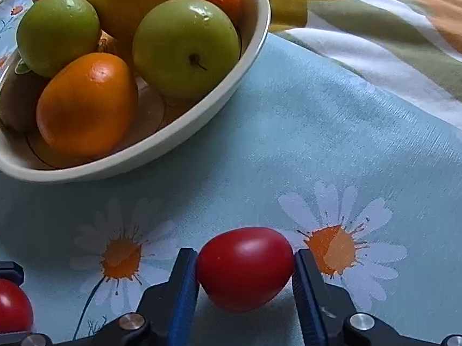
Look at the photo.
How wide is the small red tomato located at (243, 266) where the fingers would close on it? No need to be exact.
approximately 34 millimetres
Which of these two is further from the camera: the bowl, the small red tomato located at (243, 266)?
the bowl
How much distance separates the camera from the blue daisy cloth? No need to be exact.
approximately 129 millimetres
